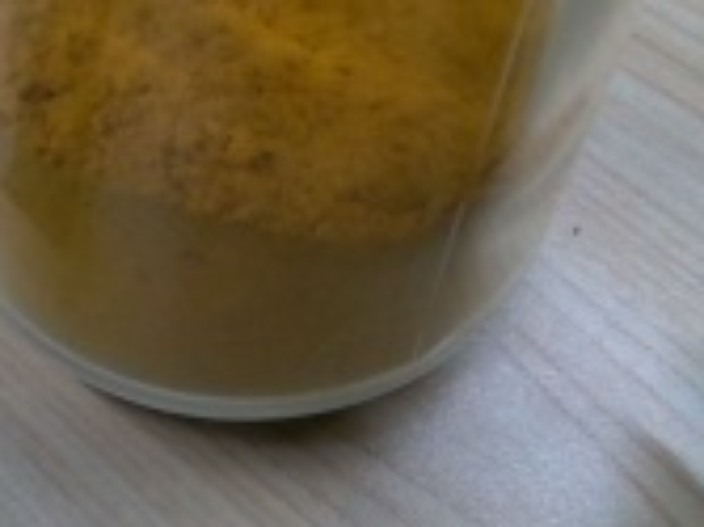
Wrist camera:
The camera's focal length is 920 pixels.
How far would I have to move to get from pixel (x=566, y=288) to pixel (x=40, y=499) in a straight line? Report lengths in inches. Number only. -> 2.9
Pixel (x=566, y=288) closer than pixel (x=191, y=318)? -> No.
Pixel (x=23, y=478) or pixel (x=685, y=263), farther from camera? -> pixel (x=685, y=263)
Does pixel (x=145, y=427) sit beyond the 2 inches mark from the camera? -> Yes.
